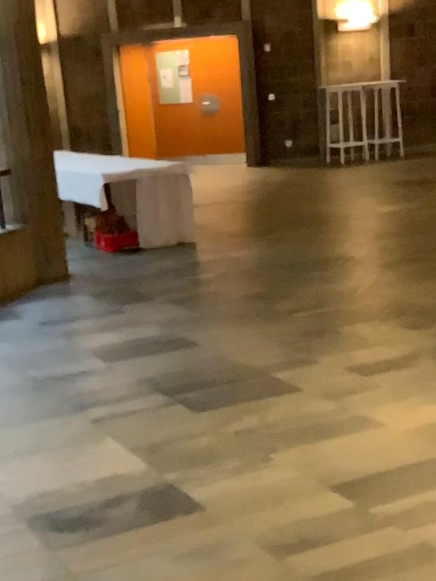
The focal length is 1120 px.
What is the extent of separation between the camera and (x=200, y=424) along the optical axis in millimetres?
4971

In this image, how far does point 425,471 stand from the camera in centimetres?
422

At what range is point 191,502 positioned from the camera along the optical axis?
4102mm

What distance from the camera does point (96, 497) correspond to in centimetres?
423
